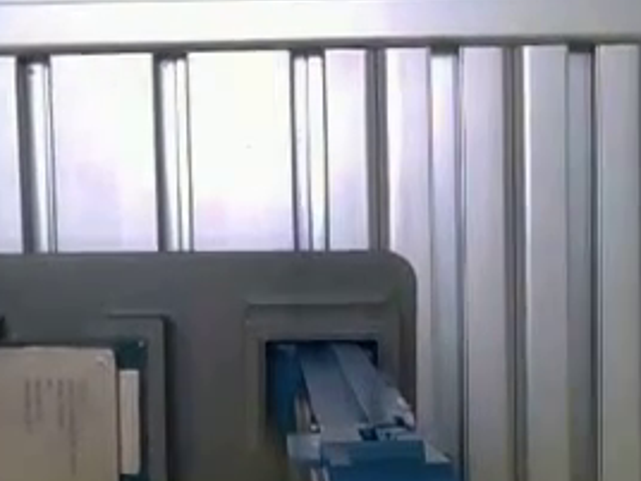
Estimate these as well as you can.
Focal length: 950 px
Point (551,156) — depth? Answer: about 28 centimeters
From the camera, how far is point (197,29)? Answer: about 27 centimeters
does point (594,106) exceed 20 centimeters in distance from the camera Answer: yes
